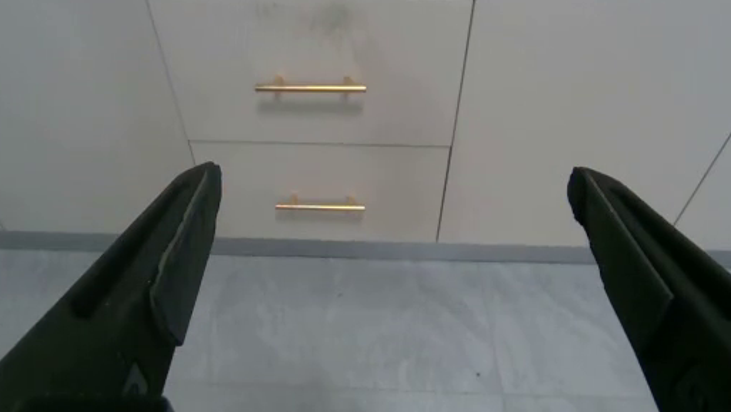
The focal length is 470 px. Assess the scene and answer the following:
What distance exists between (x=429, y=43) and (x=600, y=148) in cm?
32.3

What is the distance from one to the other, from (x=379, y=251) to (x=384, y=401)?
0.265 m

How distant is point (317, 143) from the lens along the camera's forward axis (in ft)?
2.298

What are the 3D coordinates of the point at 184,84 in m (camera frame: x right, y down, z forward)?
(-0.246, -0.166, 0.628)

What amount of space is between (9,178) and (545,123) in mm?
875

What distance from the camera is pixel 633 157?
71.0 centimetres

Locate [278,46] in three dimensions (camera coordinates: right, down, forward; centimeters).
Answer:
(-11.0, -20.3, 58.3)

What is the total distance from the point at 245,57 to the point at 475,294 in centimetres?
54.4

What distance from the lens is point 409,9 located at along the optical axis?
0.549 metres

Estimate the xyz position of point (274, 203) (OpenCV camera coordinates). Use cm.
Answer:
(-15.6, -0.6, 80.4)

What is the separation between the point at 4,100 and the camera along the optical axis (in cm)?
65.8

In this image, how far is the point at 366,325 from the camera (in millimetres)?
791

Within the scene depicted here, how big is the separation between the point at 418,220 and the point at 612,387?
1.312 feet

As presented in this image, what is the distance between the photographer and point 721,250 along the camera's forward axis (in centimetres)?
86.7

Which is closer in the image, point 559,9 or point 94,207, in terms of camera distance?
point 559,9

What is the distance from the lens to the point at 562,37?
573 millimetres

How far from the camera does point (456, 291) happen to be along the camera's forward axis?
829mm

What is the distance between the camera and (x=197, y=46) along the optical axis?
584 mm

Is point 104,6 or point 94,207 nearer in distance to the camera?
point 104,6

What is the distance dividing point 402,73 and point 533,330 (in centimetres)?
48.1
